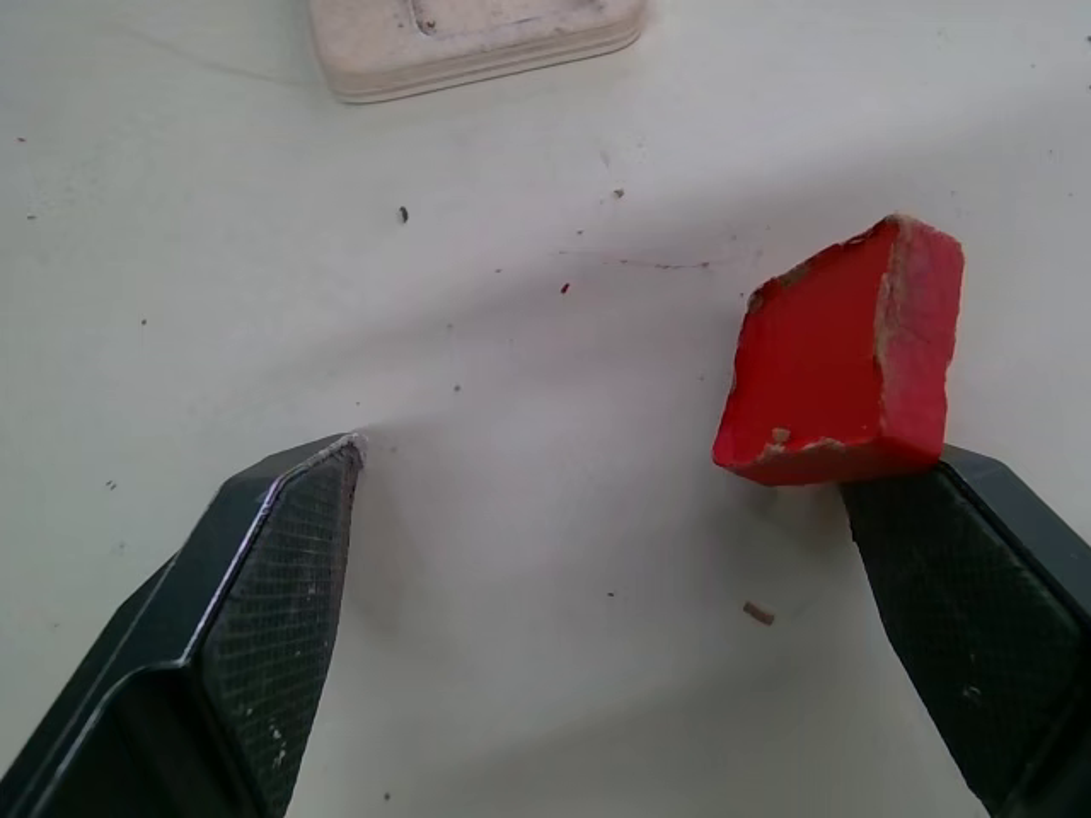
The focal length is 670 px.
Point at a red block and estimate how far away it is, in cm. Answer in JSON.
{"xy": [844, 355], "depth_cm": 7.9}
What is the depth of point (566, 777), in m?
0.094
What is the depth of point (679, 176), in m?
0.115
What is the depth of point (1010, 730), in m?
0.064
